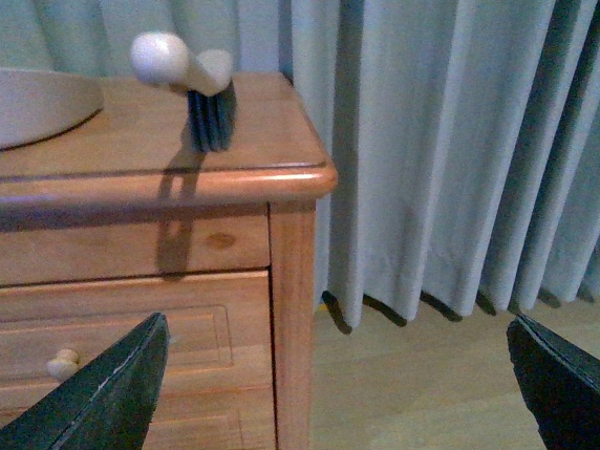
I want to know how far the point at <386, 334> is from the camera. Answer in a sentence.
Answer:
The depth of the point at <386, 334> is 934 millimeters.
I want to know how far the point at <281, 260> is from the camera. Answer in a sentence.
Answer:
The depth of the point at <281, 260> is 363 millimeters.
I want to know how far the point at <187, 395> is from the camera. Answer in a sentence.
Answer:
The depth of the point at <187, 395> is 438 millimeters.
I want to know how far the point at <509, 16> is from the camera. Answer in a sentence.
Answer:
The depth of the point at <509, 16> is 646 millimeters.
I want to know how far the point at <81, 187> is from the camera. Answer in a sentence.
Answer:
The depth of the point at <81, 187> is 297 millimeters.
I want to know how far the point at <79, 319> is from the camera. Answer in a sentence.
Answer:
The depth of the point at <79, 319> is 368 millimeters.
